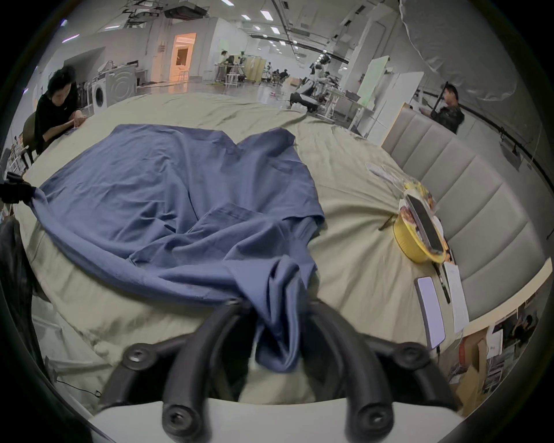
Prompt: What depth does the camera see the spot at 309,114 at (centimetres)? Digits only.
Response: 306.7

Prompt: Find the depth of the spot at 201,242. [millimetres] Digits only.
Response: 173

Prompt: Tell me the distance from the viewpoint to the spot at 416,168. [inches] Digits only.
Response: 22.9

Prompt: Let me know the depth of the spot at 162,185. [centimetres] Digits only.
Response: 23.3

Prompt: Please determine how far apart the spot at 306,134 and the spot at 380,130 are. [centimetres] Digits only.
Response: 274.6

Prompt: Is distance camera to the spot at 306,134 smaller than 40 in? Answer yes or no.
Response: yes

